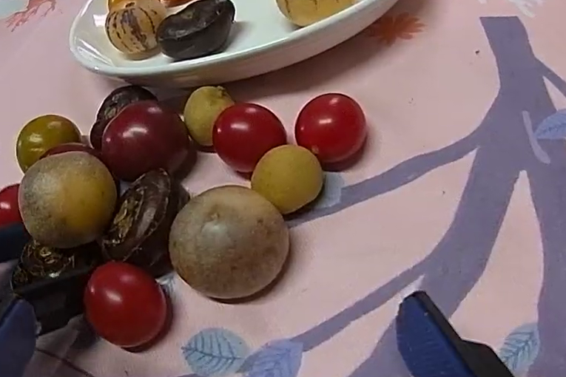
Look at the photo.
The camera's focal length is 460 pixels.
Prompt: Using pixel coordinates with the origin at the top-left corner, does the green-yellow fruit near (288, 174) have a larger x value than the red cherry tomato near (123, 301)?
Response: yes

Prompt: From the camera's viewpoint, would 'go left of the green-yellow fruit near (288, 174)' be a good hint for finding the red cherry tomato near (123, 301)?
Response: yes

